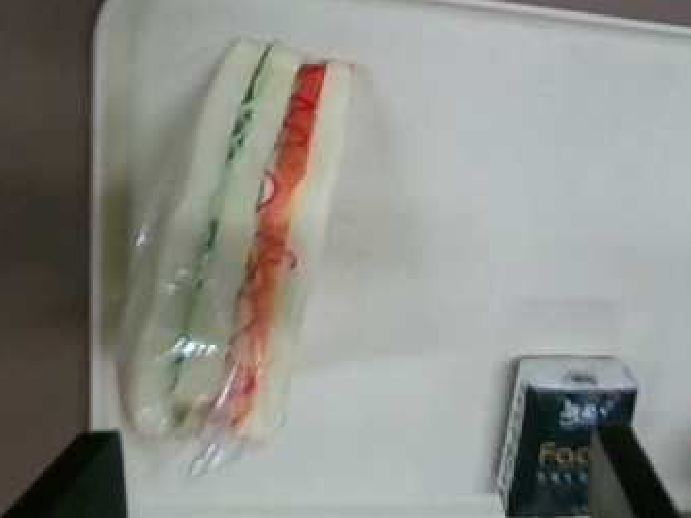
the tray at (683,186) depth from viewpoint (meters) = 0.369
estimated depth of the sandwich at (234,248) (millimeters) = 303
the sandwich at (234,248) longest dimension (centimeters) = 16.1
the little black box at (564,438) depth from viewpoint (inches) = 14.5
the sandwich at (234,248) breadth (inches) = 2.8
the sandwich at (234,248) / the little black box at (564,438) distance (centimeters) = 17.6
